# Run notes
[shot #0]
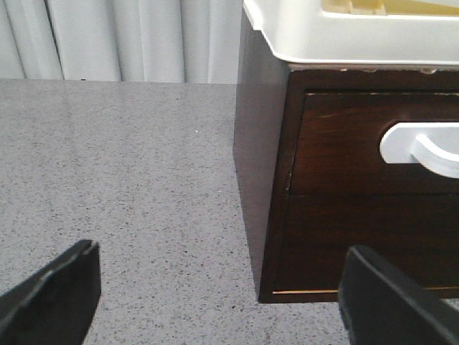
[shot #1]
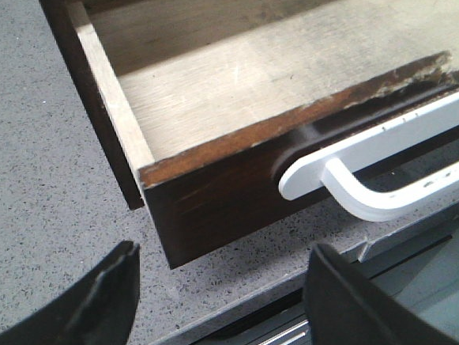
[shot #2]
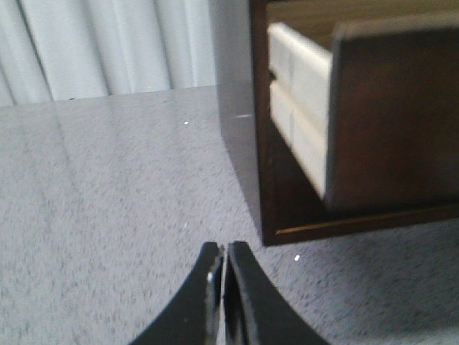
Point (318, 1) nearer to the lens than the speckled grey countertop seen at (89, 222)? Yes.
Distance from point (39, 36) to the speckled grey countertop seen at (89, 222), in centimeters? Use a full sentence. The actual distance between the speckled grey countertop seen at (89, 222) and point (39, 36) is close to 45.6 centimetres.
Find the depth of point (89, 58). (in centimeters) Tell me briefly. Measured from the camera, point (89, 58) is 69.9 centimetres away.
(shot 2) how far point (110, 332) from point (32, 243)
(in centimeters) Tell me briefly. Point (110, 332) and point (32, 243) sit about 14.2 centimetres from each other.
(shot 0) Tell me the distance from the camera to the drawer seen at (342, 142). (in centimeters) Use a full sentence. The distance from the camera to the drawer seen at (342, 142) is 25.7 centimetres.
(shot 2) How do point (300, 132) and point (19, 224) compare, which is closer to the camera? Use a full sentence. When point (300, 132) and point (19, 224) are compared by distance to the camera, the closer is point (300, 132).
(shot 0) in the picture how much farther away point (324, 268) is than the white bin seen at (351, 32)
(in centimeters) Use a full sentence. Along the optical axis, point (324, 268) lies beyond the white bin seen at (351, 32) by 9.7 centimetres.
